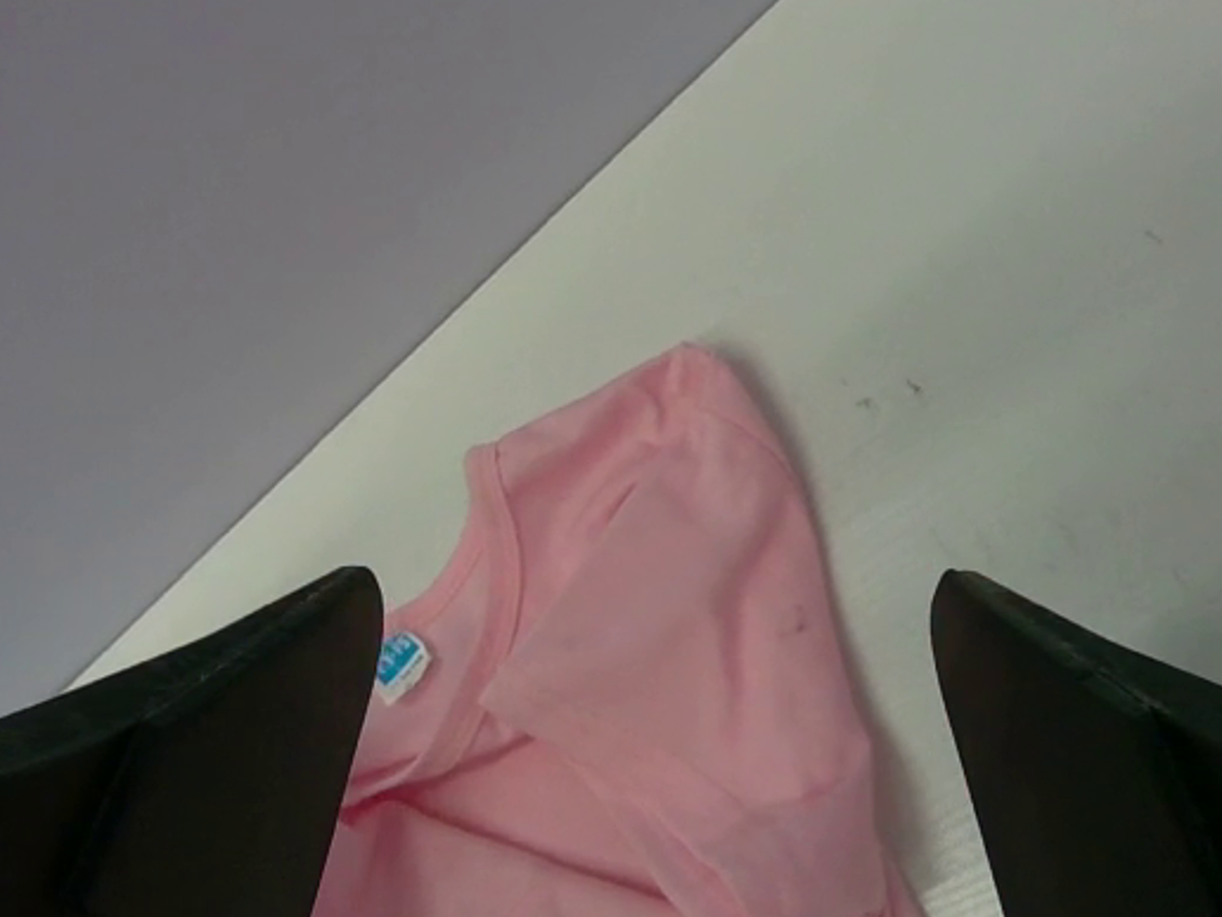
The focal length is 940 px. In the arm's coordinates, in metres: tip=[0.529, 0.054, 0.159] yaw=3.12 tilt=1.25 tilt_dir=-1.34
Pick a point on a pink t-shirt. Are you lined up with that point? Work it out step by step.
Pink t-shirt: pixel (605, 830)
Going straight down, the gripper lands at: (957, 651)
Offset right in the picture ≈ -0.125 m
Offset up in the picture ≈ -0.054 m
Picture right, in the arm's axes = (cos(yaw), sin(yaw)) = (cos(3.12), sin(3.12)) = (-1.000, 0.022)
Picture up, in the arm's axes = (-sin(yaw), cos(yaw)) = (-0.022, -1.000)
Move = offset right × picture right + offset up × picture up = -0.125 × (-1.000, 0.022) + (-0.054) × (-0.022, -1.000) = (0.126, 0.051) m
New position = tip + move = (0.529, 0.054) + (0.126, 0.051) = (0.655, 0.105) m
Length of the move = √(0.126² + 0.051²) = 0.136 m
Lined up (within 0.02 m)? 0.136 ≥ 0.02, so no
